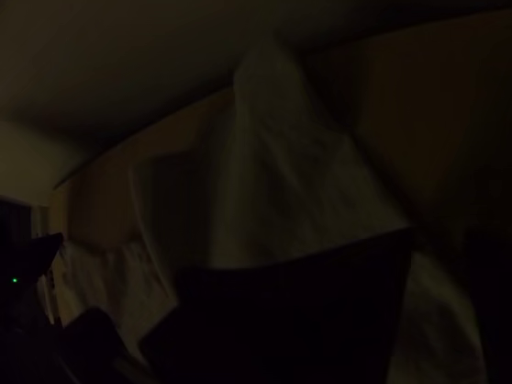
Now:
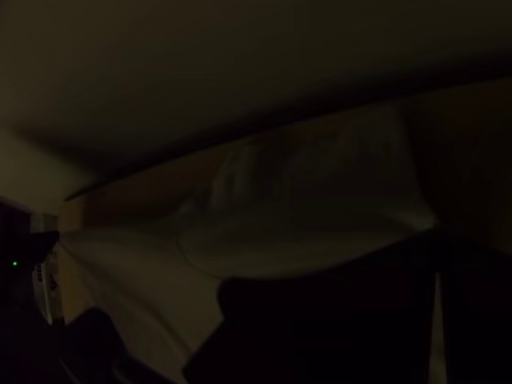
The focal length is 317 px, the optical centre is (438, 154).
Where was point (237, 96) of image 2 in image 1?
[231, 18]
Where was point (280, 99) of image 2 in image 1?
[295, 21]
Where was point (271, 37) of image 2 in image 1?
out of view
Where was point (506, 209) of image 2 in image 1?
out of view
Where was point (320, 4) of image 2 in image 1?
out of view
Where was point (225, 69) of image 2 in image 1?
out of view
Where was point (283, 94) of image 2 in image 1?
[300, 11]
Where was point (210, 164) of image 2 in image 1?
[192, 124]
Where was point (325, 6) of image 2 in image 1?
out of view
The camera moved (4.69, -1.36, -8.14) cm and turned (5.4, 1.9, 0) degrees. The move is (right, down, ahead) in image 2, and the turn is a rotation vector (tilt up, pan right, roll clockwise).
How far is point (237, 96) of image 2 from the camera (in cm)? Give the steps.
Match in image 1: (231, 18)
Lens distortion: too large to triangulate
Estimated depth ≈ 21.7 cm
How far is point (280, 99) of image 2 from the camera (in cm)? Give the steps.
Match in image 1: (295, 21)
Lens distortion: too large to triangulate
Estimated depth ≈ 23.6 cm
